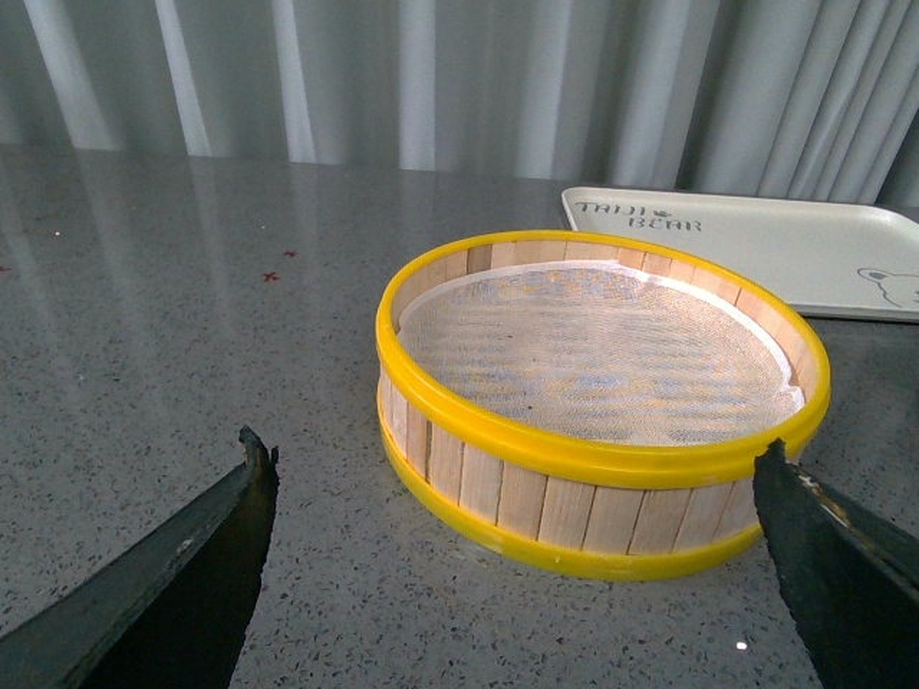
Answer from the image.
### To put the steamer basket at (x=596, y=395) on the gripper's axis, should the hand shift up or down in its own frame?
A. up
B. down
B.

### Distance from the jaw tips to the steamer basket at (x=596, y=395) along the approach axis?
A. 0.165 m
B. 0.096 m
A.

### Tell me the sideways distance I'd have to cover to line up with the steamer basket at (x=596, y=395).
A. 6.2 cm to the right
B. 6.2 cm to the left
A.

